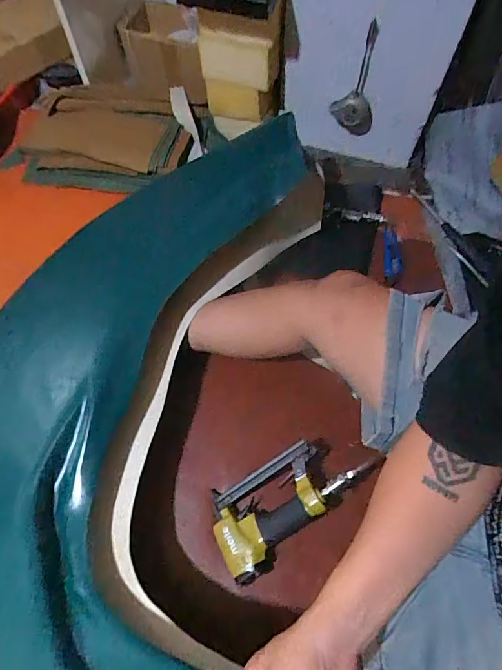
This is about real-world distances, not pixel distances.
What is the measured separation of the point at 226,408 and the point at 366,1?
73.6 centimetres

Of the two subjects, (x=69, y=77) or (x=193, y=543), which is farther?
(x=69, y=77)

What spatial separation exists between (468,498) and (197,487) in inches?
17.19

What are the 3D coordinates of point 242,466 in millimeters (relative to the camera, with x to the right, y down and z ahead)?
(-14, 220, 737)

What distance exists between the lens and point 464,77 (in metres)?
0.809

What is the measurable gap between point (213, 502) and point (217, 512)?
29mm

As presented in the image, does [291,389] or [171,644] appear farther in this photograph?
[291,389]

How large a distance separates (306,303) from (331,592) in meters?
0.374

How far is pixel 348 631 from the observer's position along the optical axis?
396 millimetres

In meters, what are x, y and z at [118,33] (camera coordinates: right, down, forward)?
(-0.305, -0.693, 1.011)

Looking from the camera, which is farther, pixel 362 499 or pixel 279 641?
pixel 362 499

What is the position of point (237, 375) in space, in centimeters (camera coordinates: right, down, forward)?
(-2.3, 7.3, 77.8)

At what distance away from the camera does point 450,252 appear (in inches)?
35.11

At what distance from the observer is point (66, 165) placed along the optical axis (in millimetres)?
965

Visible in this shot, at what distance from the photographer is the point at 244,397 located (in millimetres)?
776

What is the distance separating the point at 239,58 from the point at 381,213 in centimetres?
41.8

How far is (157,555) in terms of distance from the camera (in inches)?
29.24

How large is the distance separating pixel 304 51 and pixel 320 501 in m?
0.818

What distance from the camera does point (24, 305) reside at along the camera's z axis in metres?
0.788

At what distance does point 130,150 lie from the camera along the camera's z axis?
1147 millimetres

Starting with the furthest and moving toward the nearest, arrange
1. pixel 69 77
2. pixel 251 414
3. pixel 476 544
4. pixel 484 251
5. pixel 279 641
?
pixel 69 77 > pixel 484 251 > pixel 251 414 > pixel 476 544 > pixel 279 641

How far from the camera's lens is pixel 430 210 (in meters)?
0.926

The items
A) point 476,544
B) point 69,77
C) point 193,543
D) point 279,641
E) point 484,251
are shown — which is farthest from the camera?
point 69,77
